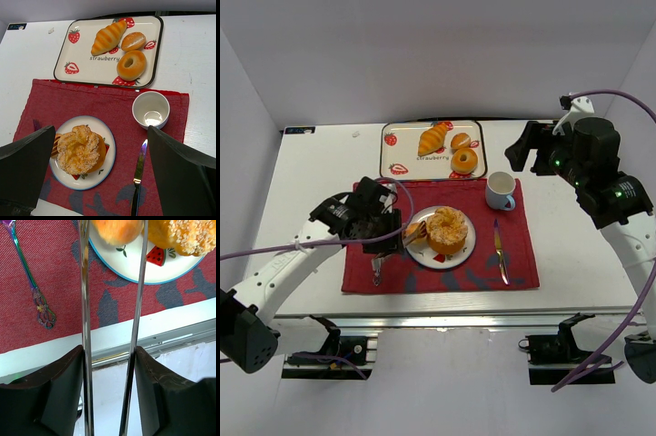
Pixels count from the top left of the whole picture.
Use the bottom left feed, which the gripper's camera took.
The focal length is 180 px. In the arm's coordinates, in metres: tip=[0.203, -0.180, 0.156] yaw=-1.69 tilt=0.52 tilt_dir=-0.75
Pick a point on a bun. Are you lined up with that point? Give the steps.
Bun: at (112, 228)
Spot straight below the gripper: (83, 302)
Gap right in the image ≈ 0.027 m
Gap up in the image ≈ 0.094 m
Image right, in the arm's axes = (cos(yaw), sin(yaw)) = (cos(-1.69), sin(-1.69)) = (-0.119, -0.993)
Image up, in the arm's axes = (-sin(yaw), cos(yaw)) = (0.993, -0.119)
Move = gap right × image right + gap up × image up = 0.027 × (-0.119, -0.993) + 0.094 × (0.993, -0.119) = (0.090, -0.038) m
New position = tip + move = (0.203, -0.180) + (0.090, -0.038) = (0.293, -0.218) m
Distance to move = √(0.090² + (-0.038)²) = 0.098 m
Lined up (within 0.02 m)? 0.098 ≥ 0.02, so no
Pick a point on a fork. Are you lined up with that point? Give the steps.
Fork: at (29, 279)
Spot straight below the gripper: (83, 302)
Gap right in the image ≈ -0.068 m
Gap up in the image ≈ 0.038 m
Image right, in the arm's axes = (cos(yaw), sin(yaw)) = (cos(-1.69), sin(-1.69)) = (-0.119, -0.993)
Image up, in the arm's axes = (-sin(yaw), cos(yaw)) = (0.993, -0.119)
Move = gap right × image right + gap up × image up = -0.068 × (-0.119, -0.993) + 0.038 × (0.993, -0.119) = (0.046, 0.063) m
New position = tip + move = (0.203, -0.180) + (0.046, 0.063) = (0.249, -0.117) m
Distance to move = √(0.046² + 0.063²) = 0.078 m
Lined up (within 0.02 m)? 0.078 ≥ 0.02, so no
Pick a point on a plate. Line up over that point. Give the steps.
Plate: at (173, 268)
Spot straight below the gripper: (83, 302)
Gap right in the image ≈ 0.140 m
Gap up in the image ≈ 0.043 m
Image right, in the arm's axes = (cos(yaw), sin(yaw)) = (cos(-1.69), sin(-1.69)) = (-0.119, -0.993)
Image up, in the arm's axes = (-sin(yaw), cos(yaw)) = (0.993, -0.119)
Move = gap right × image right + gap up × image up = 0.140 × (-0.119, -0.993) + 0.043 × (0.993, -0.119) = (0.026, -0.144) m
New position = tip + move = (0.203, -0.180) + (0.026, -0.144) = (0.229, -0.324) m
Distance to move = √(0.026² + (-0.144)²) = 0.146 m
Lined up before moving (within 0.02 m)? 0.146 ≥ 0.02, so no
